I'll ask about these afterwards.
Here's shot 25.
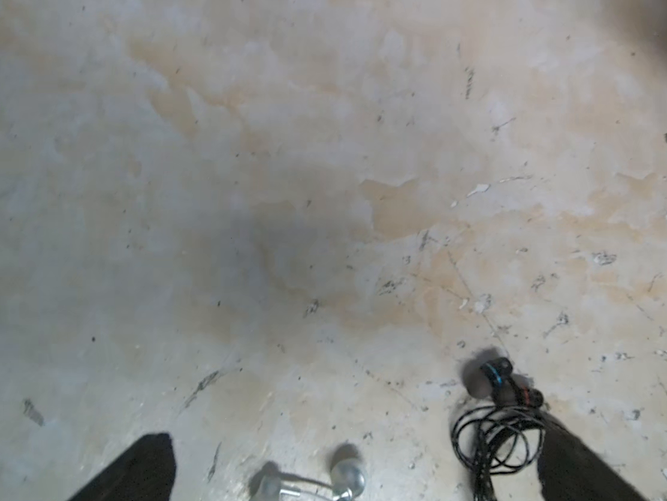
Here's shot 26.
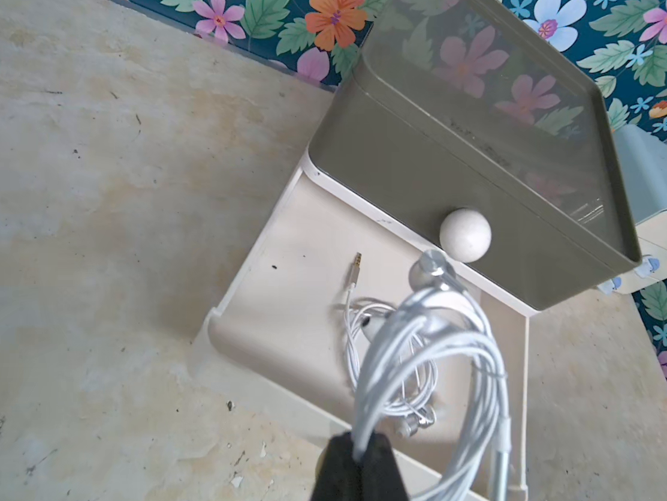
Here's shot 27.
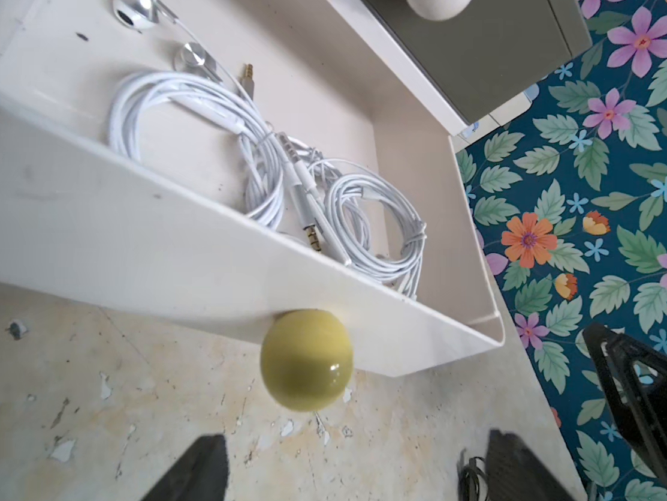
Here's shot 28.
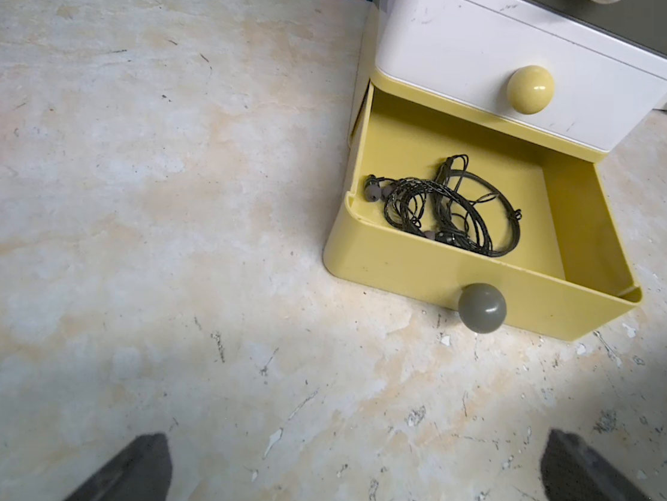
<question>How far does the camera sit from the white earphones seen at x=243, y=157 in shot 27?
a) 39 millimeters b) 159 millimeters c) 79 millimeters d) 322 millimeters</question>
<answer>b</answer>
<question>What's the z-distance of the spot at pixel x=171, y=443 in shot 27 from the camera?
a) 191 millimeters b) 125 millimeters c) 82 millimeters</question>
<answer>a</answer>
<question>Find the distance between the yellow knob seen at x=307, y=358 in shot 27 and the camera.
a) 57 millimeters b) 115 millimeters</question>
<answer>b</answer>
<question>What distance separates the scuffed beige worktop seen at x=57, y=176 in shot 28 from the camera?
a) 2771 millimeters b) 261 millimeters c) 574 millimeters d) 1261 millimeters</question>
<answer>b</answer>
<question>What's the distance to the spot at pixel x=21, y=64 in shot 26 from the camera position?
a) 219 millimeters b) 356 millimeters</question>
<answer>b</answer>
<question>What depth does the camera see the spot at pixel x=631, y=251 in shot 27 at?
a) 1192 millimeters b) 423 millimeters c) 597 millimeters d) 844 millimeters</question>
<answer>c</answer>
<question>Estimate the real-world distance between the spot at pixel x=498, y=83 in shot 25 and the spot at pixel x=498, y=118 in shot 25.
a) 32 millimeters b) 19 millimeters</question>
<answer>b</answer>
